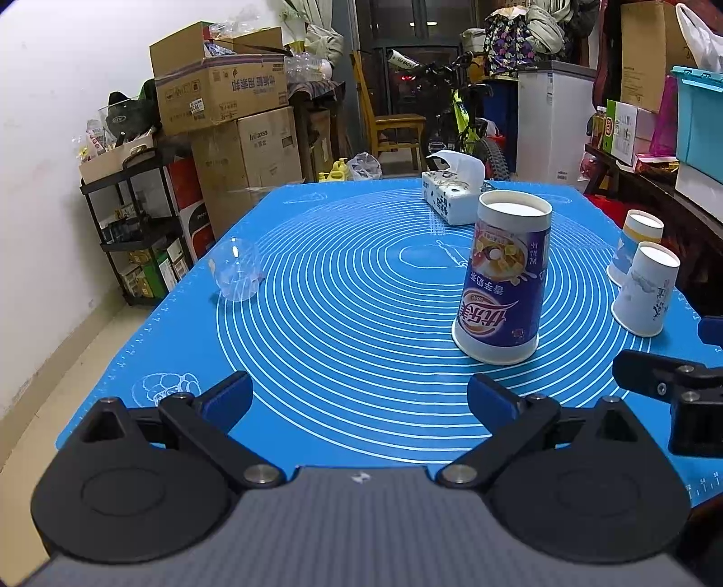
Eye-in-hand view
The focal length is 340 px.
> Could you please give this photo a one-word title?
Tabletop
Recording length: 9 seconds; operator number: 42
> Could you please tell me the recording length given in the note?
The recording length is 9 seconds.
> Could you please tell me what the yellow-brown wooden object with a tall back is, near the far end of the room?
A wooden chair
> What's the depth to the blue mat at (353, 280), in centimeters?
~35.2 centimeters
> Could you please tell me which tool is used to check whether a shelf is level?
A spirit level
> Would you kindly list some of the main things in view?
Cups, tissues, cardboard boxes, bicycle, chair
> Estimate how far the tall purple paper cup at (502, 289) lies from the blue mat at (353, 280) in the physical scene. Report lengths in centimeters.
~17.5 centimeters
